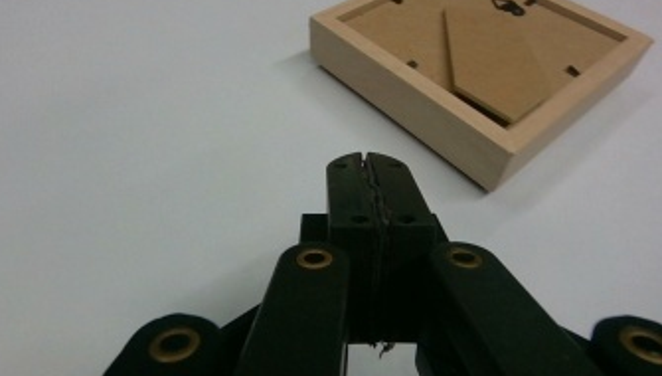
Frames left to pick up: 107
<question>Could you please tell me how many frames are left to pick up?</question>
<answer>There are 107 frames left to pick up.</answer>
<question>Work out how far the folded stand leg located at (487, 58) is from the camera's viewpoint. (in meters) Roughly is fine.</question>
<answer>0.19 m</answer>
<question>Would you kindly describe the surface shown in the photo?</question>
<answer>It is a smooth, plain surface that looks white or light grey.</answer>
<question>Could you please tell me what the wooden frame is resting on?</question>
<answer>The wooden frame is lying face down on a plain white surface.</answer>
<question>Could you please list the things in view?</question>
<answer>A wooden frame and a black gripper.</answer>
